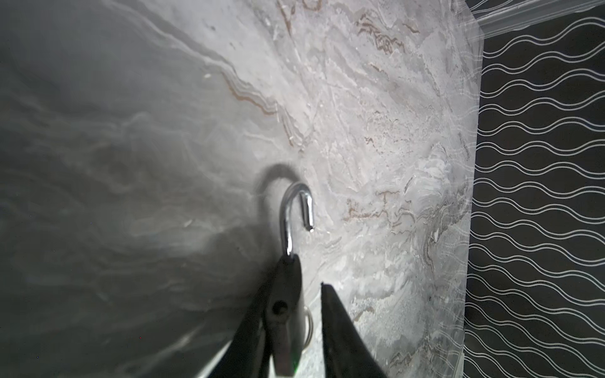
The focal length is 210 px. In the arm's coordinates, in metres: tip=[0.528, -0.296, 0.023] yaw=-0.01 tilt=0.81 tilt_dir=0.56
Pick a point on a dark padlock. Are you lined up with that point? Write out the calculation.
Dark padlock: pixel (286, 310)
Spot straight below the gripper: (278, 286)
Offset right in the picture ≈ -0.014 m (as if seen from straight overhead; perspective puts the point's pixel right of the landing spot)
Offset up in the picture ≈ 0.008 m (as if seen from straight overhead; perspective puts the point's pixel below the landing spot)
Picture right, in the arm's axes = (cos(yaw), sin(yaw)) = (cos(-0.01), sin(-0.01)) = (1.000, -0.010)
Picture up, in the arm's axes = (-sin(yaw), cos(yaw)) = (0.010, 1.000)
Move = offset right × picture right + offset up × picture up = -0.014 × (1.000, -0.010) + 0.008 × (0.010, 1.000) = (-0.014, 0.008) m
Goal = tip + move = (0.528, -0.296) + (-0.014, 0.008) = (0.514, -0.288) m
Distance to move = √((-0.014)² + 0.008²) = 0.016 m
Lined up (within 0.02 m)? 0.016 < 0.02, so yes
